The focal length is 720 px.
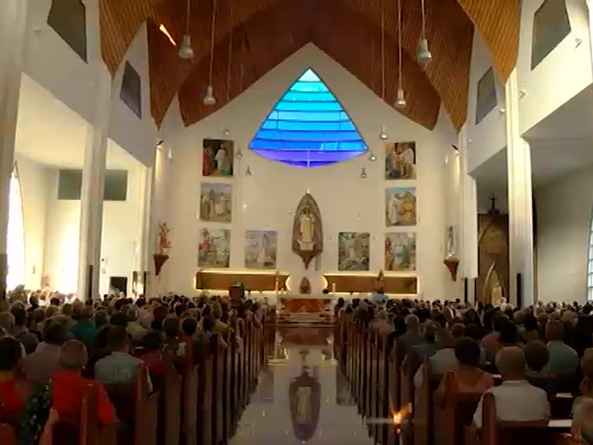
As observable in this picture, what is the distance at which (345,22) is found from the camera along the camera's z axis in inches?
920

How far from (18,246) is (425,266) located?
1329 cm

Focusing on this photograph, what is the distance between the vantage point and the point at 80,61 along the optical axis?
51.3 ft

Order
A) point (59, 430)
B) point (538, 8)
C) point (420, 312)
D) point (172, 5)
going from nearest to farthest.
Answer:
point (59, 430) → point (420, 312) → point (538, 8) → point (172, 5)

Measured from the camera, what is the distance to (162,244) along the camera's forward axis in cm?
2412

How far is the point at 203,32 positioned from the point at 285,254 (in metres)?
8.34

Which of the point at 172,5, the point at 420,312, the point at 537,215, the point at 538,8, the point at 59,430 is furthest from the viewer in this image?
the point at 537,215

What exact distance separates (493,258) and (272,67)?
10.4m

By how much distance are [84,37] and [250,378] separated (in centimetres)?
912

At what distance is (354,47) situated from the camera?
2440 centimetres

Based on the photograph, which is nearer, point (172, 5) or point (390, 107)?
point (172, 5)

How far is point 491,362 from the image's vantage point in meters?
6.55

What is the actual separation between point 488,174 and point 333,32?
7145 mm

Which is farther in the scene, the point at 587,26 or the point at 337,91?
the point at 337,91

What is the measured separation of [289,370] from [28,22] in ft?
24.4

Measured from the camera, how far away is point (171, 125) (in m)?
25.0

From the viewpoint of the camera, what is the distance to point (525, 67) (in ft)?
51.9

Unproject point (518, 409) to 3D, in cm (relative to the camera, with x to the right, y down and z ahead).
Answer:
(126, 106, 407)

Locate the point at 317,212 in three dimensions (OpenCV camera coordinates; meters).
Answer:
(0.76, -0.34, 25.71)

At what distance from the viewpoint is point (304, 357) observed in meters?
14.3

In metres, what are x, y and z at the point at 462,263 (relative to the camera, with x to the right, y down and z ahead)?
(5.35, 1.33, 23.29)

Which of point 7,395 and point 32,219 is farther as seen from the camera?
point 32,219

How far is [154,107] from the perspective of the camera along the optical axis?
22464 mm
